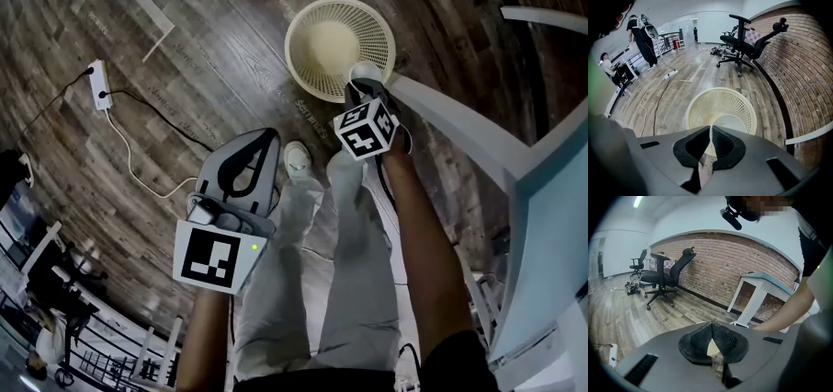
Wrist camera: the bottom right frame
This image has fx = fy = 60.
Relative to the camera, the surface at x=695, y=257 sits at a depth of 1103 millimetres.
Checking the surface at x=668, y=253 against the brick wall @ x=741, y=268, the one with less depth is the brick wall @ x=741, y=268.
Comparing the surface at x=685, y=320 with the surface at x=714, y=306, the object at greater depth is the surface at x=714, y=306.
